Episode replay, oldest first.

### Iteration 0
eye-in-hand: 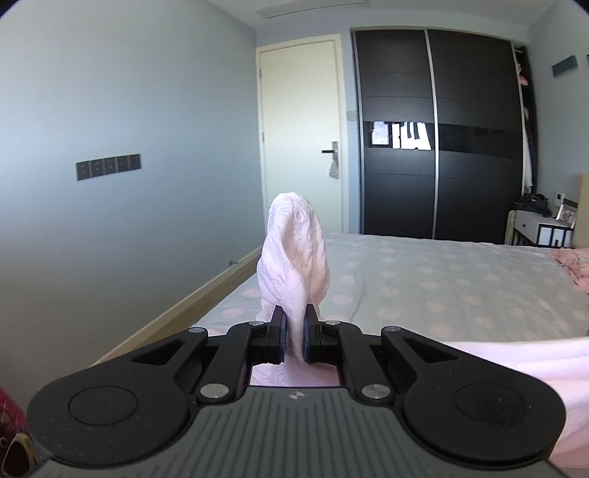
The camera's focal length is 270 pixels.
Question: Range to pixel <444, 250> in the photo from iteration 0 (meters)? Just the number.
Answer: 1.34


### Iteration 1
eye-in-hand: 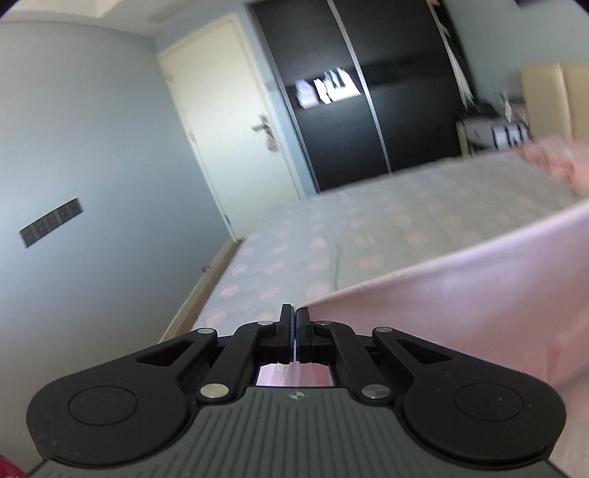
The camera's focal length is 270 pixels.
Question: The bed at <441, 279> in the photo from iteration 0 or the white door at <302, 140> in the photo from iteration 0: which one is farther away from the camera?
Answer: white door

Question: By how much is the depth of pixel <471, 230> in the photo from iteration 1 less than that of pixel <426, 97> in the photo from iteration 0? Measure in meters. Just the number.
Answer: 1.27

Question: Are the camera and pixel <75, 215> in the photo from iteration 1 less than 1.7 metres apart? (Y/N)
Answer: Y

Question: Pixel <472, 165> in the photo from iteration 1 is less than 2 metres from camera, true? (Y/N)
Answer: Y

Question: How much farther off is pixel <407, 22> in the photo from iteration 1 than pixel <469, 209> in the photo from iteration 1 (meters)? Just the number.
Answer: 0.85

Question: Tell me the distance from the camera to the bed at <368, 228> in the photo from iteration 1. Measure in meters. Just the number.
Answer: 1.00

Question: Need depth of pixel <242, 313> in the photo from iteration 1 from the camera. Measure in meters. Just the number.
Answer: 0.80

